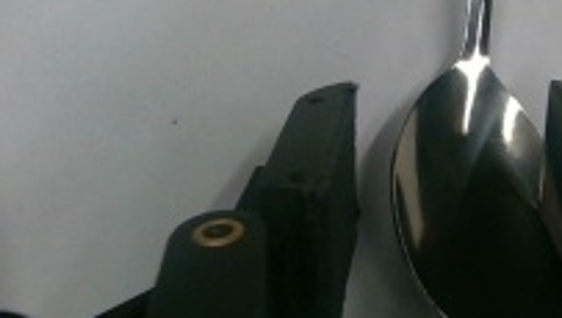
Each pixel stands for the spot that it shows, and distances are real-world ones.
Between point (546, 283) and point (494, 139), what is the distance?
2.3 cm

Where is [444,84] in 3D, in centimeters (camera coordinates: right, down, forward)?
(2.7, -1.2, 9.5)

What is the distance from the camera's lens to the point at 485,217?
86 mm

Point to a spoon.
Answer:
(483, 208)

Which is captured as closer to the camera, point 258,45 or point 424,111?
point 424,111

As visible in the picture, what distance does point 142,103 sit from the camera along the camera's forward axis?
4.84 inches

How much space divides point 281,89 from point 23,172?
0.160 ft

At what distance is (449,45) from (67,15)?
79mm

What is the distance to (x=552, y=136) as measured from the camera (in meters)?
0.084

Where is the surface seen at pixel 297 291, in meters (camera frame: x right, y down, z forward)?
(0.002, 0.016, 0.074)

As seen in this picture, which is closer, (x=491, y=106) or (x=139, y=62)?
(x=491, y=106)

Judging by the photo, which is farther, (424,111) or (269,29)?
(269,29)

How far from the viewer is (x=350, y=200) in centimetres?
8.9

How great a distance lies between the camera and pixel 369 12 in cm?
12.3

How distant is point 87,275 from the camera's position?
0.114 metres

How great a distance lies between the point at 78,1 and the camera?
5.18 inches

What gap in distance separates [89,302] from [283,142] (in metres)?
0.052

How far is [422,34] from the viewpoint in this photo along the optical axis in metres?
0.120
